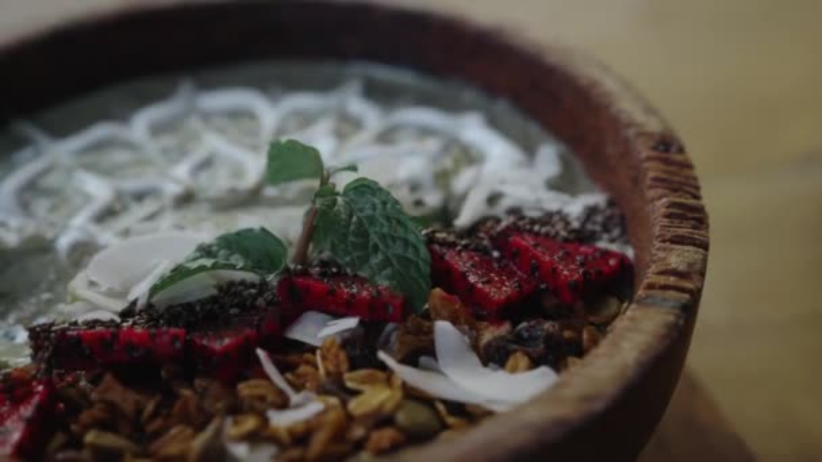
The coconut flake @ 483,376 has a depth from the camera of 249 millimeters.
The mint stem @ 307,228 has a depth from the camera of 277 millimeters.
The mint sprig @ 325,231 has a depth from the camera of 273 millimeters.
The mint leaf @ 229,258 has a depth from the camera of 273 millimeters.
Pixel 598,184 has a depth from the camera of 327 millimeters.
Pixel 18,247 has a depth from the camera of 314 millimeters.
